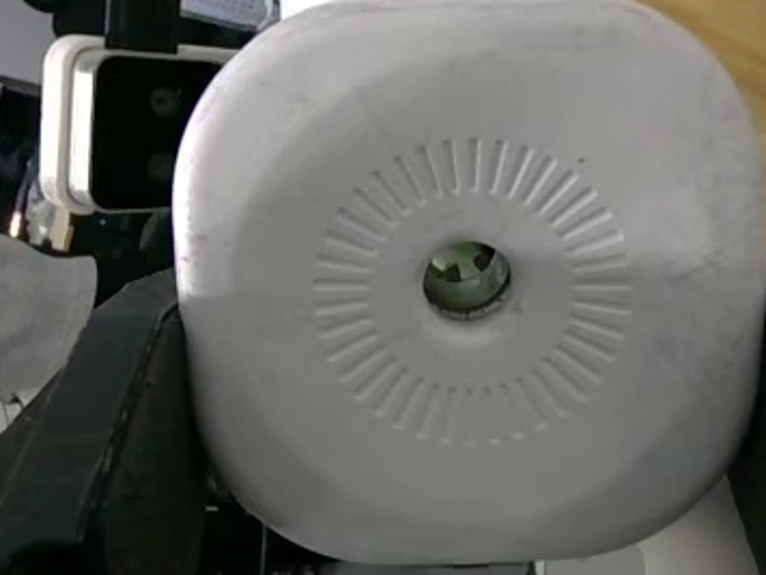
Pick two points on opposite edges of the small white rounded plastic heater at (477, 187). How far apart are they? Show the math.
Real size ≈ 5.5 cm
Edge pixels: (174, 202), (763, 173)
Size in the image = √((763 - 174)² + (202 - 173)²) = 590 px
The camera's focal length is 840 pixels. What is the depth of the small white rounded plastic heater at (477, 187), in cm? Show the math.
Depth = focal length · real size / size in the image = 840 · 5.5 / 590 = 7.8 cm
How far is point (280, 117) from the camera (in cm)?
7.4
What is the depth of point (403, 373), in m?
0.080
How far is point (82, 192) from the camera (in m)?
0.214
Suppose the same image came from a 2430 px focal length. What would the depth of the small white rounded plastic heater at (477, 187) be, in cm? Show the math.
Depth = focal length · real size / size in the image = 2430 · 5.5 / 590 = 22.7 cm
